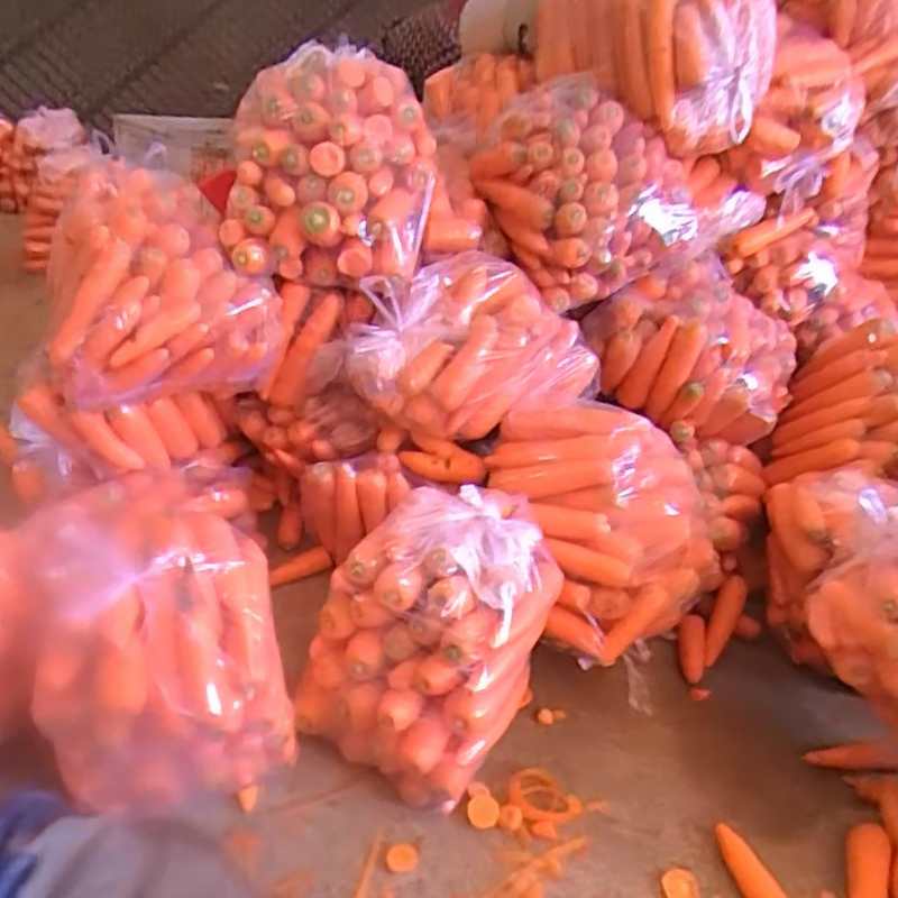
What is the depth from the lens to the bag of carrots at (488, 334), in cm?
105.0
